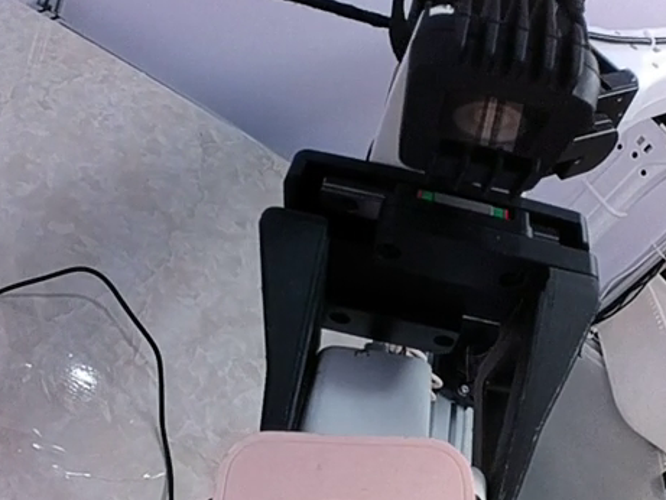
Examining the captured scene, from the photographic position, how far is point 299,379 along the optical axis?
0.130 metres

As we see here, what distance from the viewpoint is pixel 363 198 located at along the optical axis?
0.501 feet

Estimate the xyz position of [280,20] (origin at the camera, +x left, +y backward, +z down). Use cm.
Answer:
(7.1, -64.8, -31.2)

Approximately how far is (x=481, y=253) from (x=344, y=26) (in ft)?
1.873

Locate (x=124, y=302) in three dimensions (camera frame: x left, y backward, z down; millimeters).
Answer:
(171, -395, 42)

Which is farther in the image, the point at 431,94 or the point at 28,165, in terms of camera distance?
the point at 28,165

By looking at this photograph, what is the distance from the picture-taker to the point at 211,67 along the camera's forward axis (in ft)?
2.322

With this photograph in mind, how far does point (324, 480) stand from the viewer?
7.6 centimetres

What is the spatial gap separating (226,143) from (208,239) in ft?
0.592

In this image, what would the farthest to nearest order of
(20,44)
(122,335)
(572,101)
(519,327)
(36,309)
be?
(20,44) → (122,335) → (36,309) → (519,327) → (572,101)

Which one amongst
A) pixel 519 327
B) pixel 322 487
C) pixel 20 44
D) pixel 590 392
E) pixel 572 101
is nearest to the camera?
pixel 322 487

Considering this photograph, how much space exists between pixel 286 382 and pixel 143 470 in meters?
0.246

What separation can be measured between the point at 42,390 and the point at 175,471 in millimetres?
109

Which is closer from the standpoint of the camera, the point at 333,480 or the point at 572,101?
the point at 333,480

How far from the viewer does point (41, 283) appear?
360 mm

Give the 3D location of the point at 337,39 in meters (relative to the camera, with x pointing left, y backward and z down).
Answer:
(-0.006, -0.645, -0.281)

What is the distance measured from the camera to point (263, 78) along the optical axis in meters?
0.698

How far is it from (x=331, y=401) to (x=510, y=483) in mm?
53

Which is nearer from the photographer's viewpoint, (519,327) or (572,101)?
(572,101)

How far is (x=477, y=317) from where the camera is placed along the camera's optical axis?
0.539ft

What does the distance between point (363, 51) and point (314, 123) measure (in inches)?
5.07

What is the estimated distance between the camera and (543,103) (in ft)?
0.335

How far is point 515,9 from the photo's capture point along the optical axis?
0.315 feet
